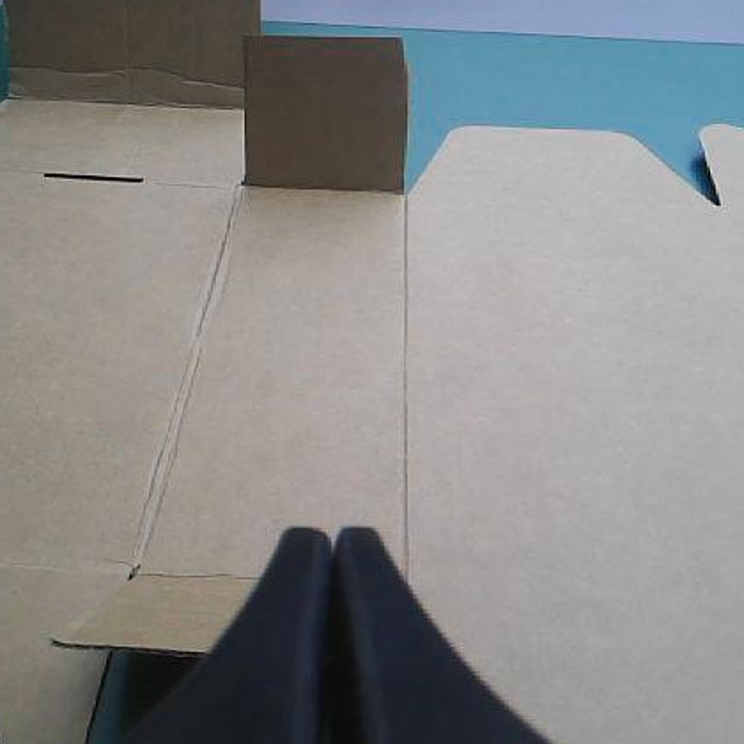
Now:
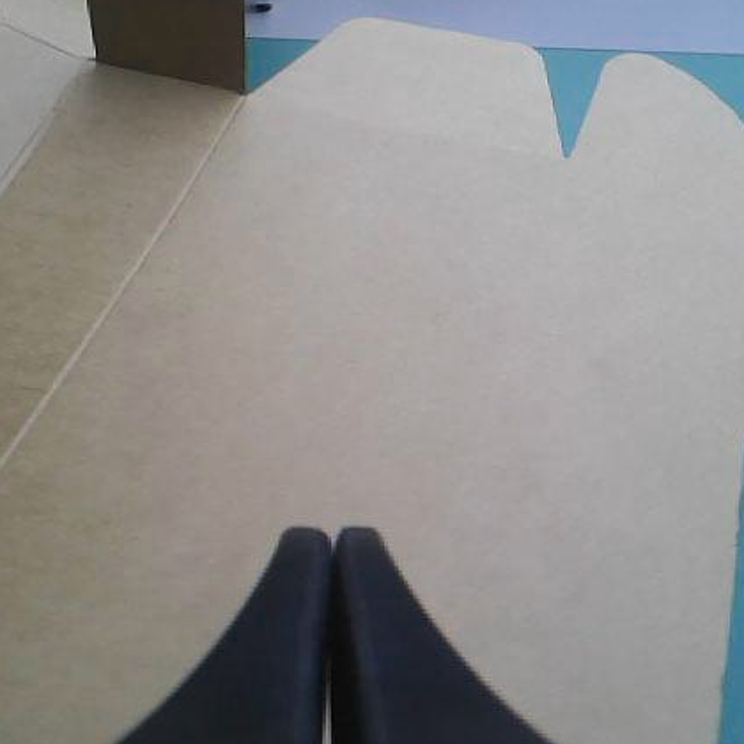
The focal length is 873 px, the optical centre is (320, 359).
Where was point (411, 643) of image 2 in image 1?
on the gripper
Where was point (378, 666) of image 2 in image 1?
on the gripper
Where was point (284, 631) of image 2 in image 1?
on the gripper
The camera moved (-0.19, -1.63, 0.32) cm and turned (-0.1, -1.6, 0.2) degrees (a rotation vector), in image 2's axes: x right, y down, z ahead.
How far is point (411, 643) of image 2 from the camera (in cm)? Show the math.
Match in image 1: it moves with the camera, so can't triangulate
Estimated depth ~ 8.9 cm
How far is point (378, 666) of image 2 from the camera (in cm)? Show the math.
Match in image 1: it moves with the camera, so can't triangulate
Estimated depth ~ 8.4 cm
